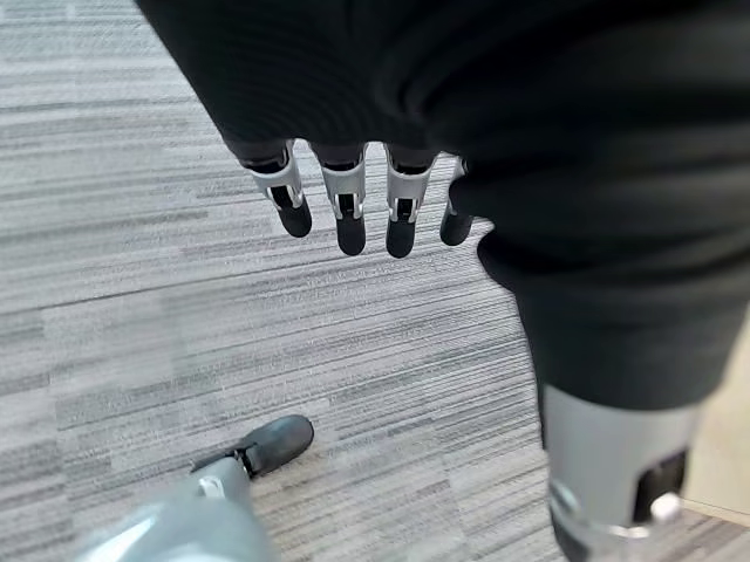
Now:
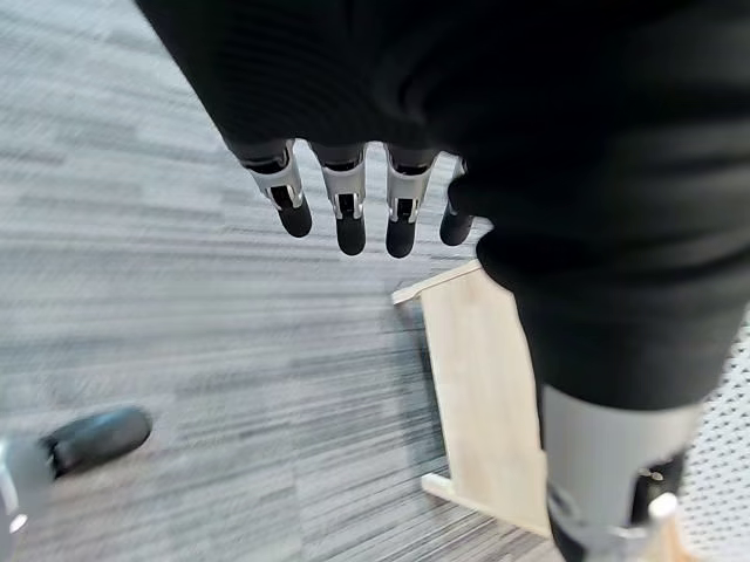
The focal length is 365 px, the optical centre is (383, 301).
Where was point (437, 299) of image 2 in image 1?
hidden
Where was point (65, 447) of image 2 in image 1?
[252, 452]
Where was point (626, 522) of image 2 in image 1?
on the gripper
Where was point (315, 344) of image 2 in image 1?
[444, 338]
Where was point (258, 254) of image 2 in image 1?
[376, 259]
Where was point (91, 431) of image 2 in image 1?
[269, 436]
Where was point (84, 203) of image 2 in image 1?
[230, 242]
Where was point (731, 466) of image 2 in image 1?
out of view
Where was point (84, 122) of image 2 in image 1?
[217, 172]
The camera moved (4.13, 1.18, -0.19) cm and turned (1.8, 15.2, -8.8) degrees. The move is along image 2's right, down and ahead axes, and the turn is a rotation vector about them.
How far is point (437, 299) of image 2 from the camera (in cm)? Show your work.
Match in image 1: hidden, so can't triangulate
Estimated depth: about 67.9 cm
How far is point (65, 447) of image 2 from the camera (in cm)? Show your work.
Match in image 1: (252, 452)
Lens distortion: small
With the camera's turn undone = (252, 452) rotated by (-1.8, -15.2, 8.8) degrees = (97, 457)
Shift in x = 97 - 65 = 32 px
Pixels from centre = 97 - 383 = -286 px
Depth = (focal length * move right - pixels from centre * move ahead) / shift = (365 * 4.13 - (-286) * (-0.19)) / 32 = (1507.45 - 54.34) / 32 = 1453.11 / 32 = 45.4 cm
